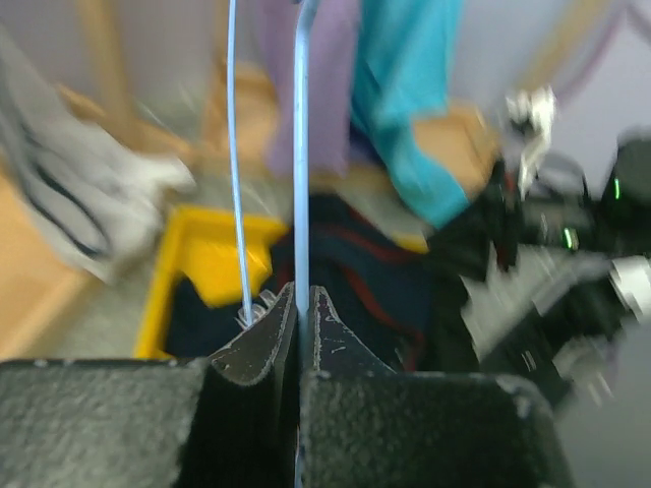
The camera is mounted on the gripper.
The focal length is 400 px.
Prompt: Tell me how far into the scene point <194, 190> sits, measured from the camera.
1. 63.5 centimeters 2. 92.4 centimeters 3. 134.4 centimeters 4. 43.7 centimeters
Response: 1

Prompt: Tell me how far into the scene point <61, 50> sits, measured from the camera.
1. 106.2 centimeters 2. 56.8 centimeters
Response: 2

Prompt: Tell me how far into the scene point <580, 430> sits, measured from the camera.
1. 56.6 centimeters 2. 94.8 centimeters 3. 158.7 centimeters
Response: 1

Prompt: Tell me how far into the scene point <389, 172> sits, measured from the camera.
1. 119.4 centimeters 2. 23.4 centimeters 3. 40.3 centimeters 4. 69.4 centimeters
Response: 4

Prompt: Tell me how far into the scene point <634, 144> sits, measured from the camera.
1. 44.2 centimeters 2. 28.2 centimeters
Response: 2

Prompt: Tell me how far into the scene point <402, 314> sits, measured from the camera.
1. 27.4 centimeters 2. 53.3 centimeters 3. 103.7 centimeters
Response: 2

